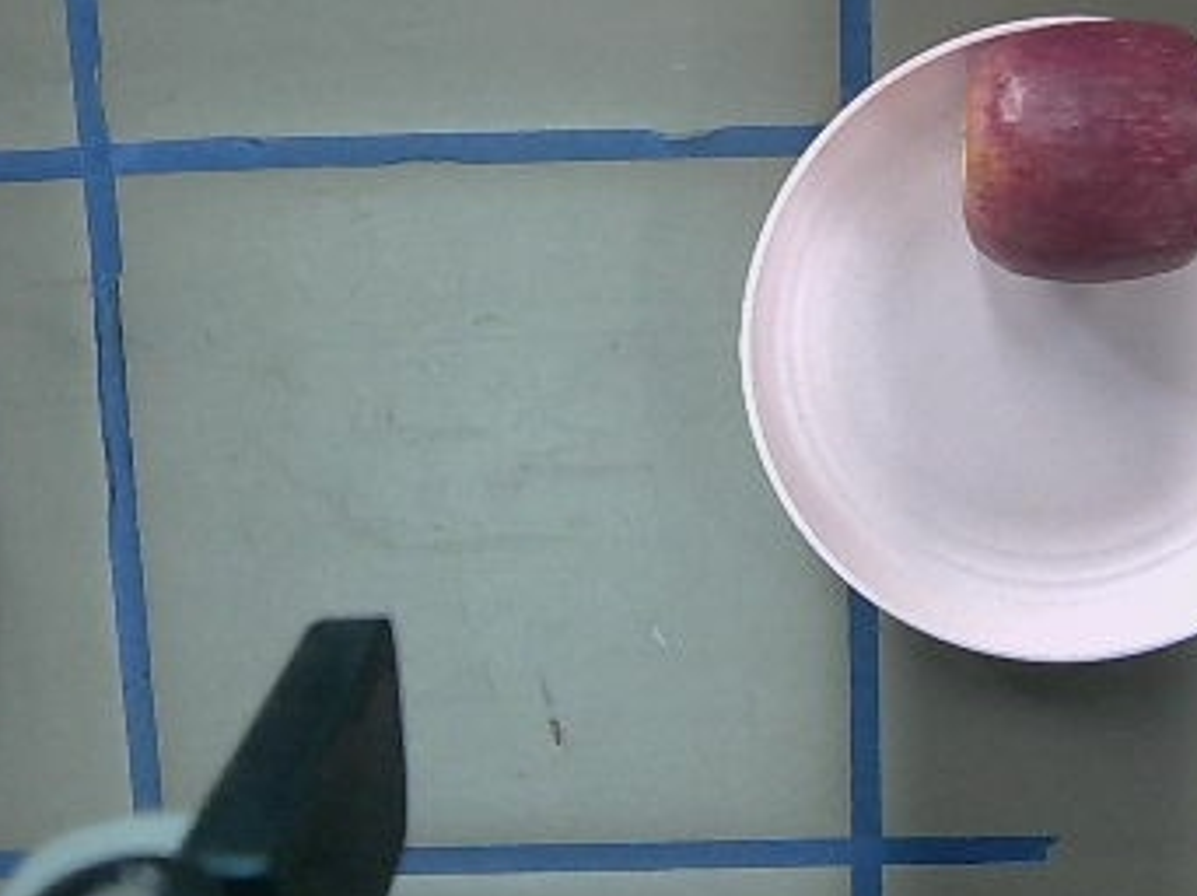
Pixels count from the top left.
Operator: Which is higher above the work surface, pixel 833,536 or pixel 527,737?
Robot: Pixel 833,536
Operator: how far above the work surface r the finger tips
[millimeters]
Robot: About 360 mm
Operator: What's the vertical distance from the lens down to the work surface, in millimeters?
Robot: About 512 mm
